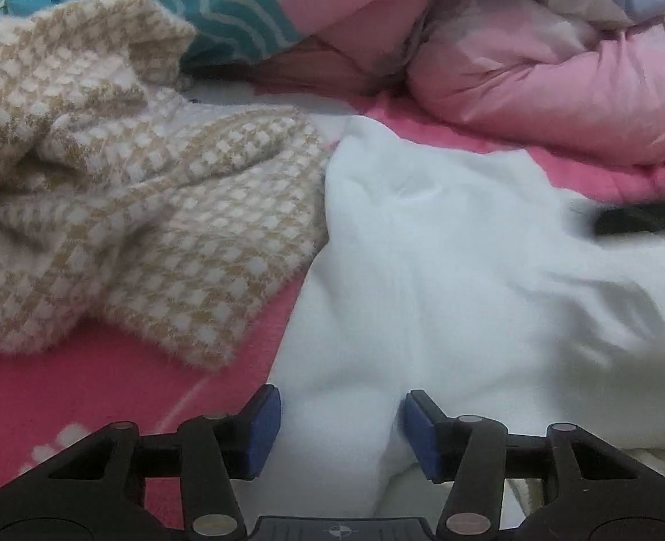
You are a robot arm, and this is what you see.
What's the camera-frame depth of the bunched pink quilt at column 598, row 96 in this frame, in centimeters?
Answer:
31.1 cm
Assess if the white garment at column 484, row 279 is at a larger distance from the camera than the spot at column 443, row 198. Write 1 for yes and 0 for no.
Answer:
0
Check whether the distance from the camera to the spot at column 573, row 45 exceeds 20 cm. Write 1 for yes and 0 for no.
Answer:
1
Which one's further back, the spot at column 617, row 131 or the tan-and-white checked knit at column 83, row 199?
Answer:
the spot at column 617, row 131
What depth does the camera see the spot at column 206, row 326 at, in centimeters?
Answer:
15.9 cm
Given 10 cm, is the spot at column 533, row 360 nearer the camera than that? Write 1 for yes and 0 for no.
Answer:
0
